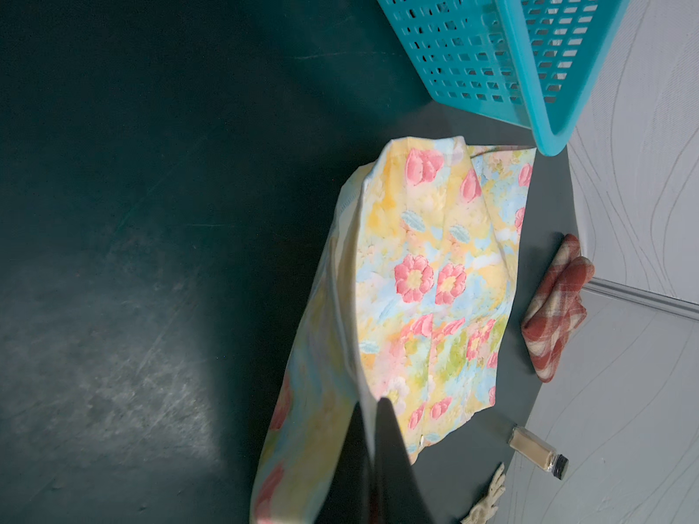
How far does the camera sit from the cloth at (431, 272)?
Estimated at 17.5 cm.
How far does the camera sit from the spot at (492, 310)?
Estimated at 22.8 cm.
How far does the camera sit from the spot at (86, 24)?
Estimated at 12.6 cm.
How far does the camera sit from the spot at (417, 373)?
Estimated at 18.1 cm.
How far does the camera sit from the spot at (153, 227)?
Estimated at 15.6 cm.
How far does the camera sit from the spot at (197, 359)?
Estimated at 18.5 cm.
